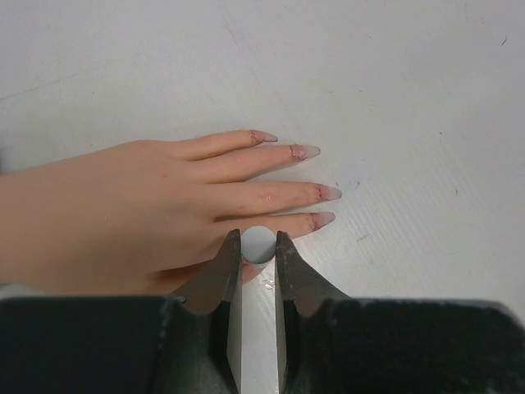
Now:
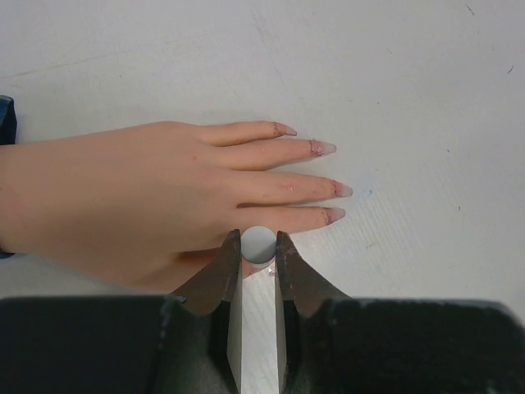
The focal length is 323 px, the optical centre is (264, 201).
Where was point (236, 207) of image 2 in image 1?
[212, 221]
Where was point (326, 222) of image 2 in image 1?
[312, 229]
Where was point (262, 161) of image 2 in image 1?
[238, 171]
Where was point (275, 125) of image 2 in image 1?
[252, 133]
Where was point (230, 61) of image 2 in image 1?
[206, 70]
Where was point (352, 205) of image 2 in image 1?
[340, 208]
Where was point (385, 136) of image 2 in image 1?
[372, 133]
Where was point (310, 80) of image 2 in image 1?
[290, 82]
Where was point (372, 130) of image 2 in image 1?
[358, 128]
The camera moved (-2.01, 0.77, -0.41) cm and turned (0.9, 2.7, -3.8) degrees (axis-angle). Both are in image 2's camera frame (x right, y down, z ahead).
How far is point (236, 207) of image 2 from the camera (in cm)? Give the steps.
Same point in image 1: (212, 221)
Lens distortion: small
Corrected for the turn = (212, 221) rotated by (-0.9, -2.7, 3.8) degrees = (195, 222)
Disparity in x = 195 - 236 = -41 px
Pixels from centre = 195 - 264 = -69 px
Depth = (focal length × move right - pixels from centre × move ahead) / disparity = (323 × (-2.01) - (-69) × (-0.41)) / (-41) = (-649.23 - 28.29) / (-41) = -677.52 / (-41) = 16.5 cm
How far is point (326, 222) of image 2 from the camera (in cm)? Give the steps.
Same point in image 1: (312, 229)
Lens distortion: small
Corrected for the turn = (312, 229) rotated by (-0.9, -2.7, 3.8) degrees = (294, 237)
Disparity in x = 294 - 326 = -32 px
Pixels from centre = 294 - 264 = 30 px
Depth = (focal length × move right - pixels from centre × move ahead) / disparity = (323 × (-2.01) - 30 × (-0.41)) / (-32) = (-649.23 - (-12.3)) / (-32) = -636.93 / (-32) = 19.9 cm
